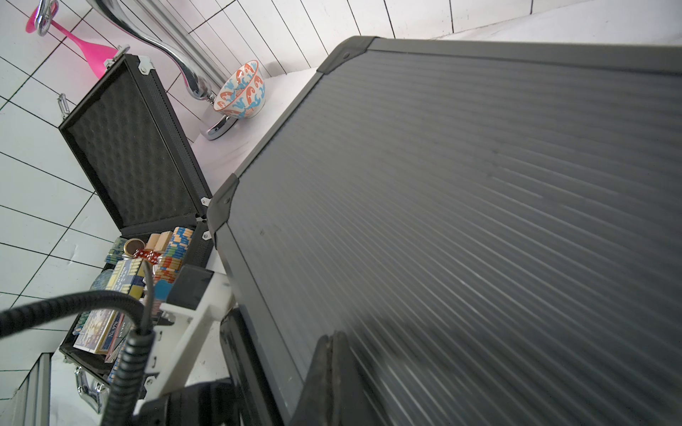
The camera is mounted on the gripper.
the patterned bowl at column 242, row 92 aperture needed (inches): 4.0
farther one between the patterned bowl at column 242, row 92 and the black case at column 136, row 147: patterned bowl
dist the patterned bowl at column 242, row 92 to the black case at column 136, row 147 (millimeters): 206
